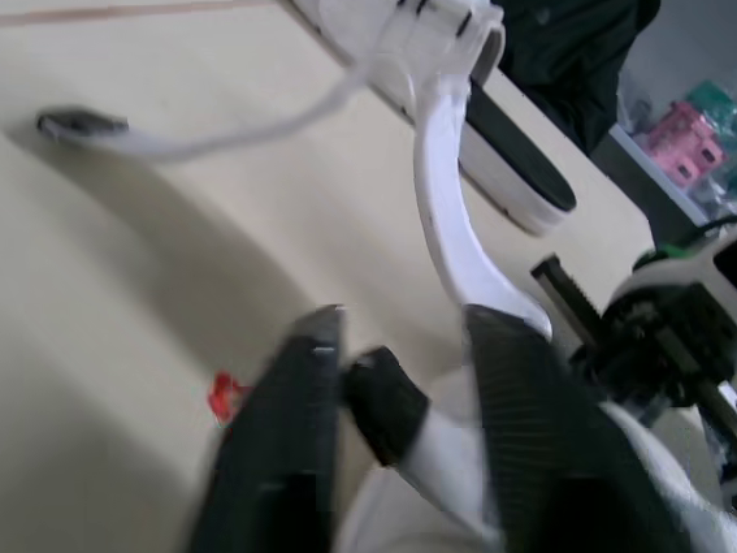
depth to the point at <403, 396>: 9 centimeters
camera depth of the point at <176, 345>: 15 centimeters
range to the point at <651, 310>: 22 centimeters
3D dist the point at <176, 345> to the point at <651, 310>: 19 centimeters
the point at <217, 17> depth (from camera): 28 centimeters
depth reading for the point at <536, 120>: 60 centimeters
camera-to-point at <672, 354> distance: 21 centimeters
